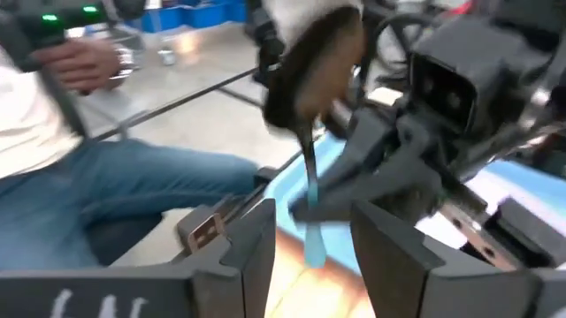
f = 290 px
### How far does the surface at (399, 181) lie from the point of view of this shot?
~0.157 metres

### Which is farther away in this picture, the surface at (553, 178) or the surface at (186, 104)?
the surface at (186, 104)

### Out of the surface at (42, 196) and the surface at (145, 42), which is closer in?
the surface at (42, 196)

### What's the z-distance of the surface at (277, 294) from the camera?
~0.317 metres

